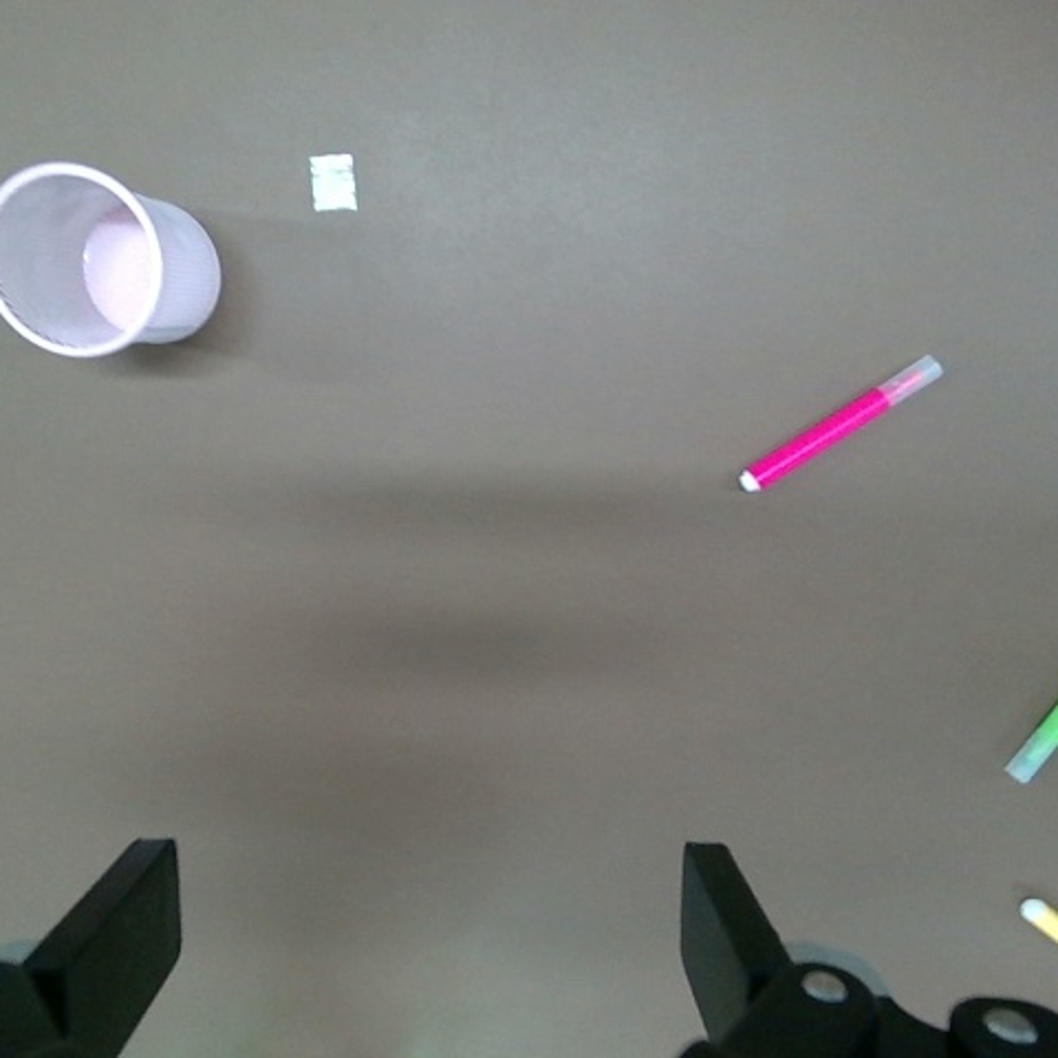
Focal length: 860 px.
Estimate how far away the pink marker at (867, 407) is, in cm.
49.7
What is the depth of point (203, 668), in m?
0.564
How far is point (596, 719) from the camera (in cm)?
56.8
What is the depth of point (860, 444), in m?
0.519
